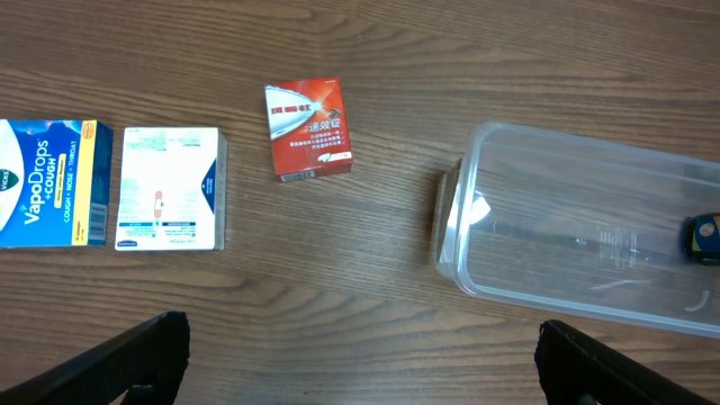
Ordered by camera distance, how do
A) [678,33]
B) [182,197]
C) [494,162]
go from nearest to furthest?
[182,197] → [494,162] → [678,33]

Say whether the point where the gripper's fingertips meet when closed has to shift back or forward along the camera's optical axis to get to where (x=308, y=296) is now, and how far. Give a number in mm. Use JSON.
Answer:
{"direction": "forward", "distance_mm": 245}

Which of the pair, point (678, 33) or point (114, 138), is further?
point (678, 33)

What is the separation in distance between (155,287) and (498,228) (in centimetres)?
33.1

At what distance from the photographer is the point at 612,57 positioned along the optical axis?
1.337 ft

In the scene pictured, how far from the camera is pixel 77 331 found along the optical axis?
1.046 feet

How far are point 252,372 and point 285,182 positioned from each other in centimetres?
17.6

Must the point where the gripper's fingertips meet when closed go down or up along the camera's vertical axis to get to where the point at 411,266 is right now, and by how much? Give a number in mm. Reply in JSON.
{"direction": "down", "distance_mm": 26}

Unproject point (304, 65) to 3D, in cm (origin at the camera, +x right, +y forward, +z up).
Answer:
(-5.9, 37.4, 14.2)

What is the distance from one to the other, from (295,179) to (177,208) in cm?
10.5

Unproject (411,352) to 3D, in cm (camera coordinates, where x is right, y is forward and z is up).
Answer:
(4.7, 34.1, -13.9)

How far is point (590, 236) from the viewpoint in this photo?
1.224 feet

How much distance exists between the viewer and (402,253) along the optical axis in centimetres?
35.4

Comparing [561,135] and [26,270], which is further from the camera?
[26,270]

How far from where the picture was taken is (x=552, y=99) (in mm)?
393

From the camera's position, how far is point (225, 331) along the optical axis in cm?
33.0

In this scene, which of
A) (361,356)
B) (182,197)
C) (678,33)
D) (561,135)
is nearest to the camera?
(561,135)

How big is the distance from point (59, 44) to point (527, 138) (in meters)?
0.445

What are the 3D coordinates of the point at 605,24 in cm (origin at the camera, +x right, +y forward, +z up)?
(27.9, 41.3, 20.6)

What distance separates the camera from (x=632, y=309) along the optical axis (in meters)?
0.365

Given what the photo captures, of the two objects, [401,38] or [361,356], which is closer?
[361,356]

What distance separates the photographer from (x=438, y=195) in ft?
1.202

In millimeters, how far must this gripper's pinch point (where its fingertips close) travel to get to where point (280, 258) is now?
260

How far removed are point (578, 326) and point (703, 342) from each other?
134 millimetres

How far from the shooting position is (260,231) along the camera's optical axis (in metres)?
0.345

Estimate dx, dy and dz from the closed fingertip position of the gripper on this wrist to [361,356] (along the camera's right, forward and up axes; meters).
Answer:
(0.001, 0.242, -0.107)

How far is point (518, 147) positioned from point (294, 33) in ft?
0.823
